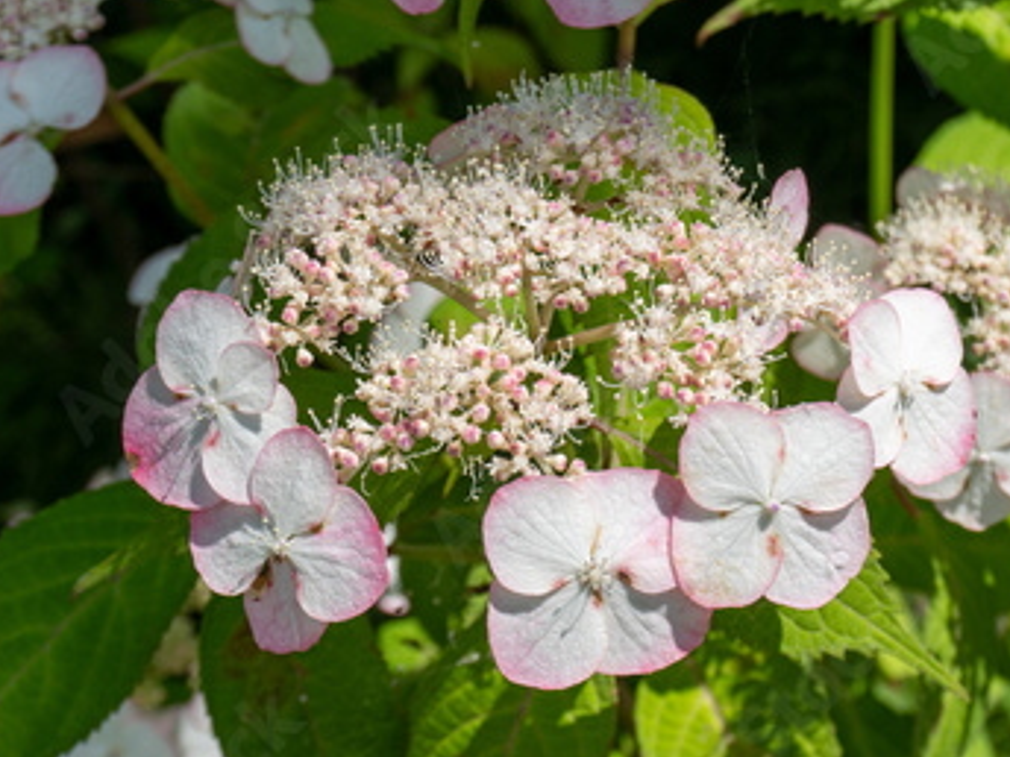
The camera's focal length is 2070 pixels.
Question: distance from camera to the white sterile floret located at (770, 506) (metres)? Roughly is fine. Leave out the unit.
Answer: 0.28

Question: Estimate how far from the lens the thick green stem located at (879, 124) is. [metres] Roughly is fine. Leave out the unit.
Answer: 0.43

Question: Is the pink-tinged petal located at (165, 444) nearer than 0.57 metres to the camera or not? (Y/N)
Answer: Y

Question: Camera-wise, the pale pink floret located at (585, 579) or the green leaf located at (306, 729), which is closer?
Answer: pale pink floret

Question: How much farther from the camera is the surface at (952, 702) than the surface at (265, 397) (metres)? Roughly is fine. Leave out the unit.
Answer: 0.06

